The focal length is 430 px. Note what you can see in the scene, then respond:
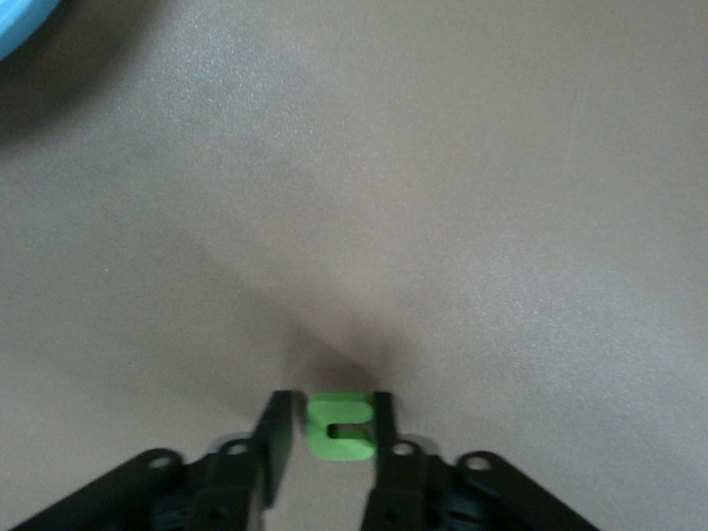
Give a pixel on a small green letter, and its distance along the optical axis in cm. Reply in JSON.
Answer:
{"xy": [342, 431], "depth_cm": 15.1}

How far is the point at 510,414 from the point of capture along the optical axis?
15.8cm

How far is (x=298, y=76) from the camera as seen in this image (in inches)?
5.71

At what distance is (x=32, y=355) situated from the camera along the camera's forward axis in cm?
15.9

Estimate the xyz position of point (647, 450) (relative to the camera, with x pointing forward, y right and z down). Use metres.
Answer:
(0.159, 0.108, 0.067)

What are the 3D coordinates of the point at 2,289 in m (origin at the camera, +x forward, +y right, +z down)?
(0.156, -0.130, 0.007)

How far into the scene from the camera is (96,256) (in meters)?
0.15

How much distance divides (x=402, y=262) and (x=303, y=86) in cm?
6.9

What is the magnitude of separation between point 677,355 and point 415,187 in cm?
11.3

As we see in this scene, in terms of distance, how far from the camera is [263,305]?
0.15 m

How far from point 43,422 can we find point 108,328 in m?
0.05

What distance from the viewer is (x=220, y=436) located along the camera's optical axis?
161 mm

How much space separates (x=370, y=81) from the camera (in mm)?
145

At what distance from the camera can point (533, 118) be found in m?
0.14

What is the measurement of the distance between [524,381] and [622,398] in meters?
0.04
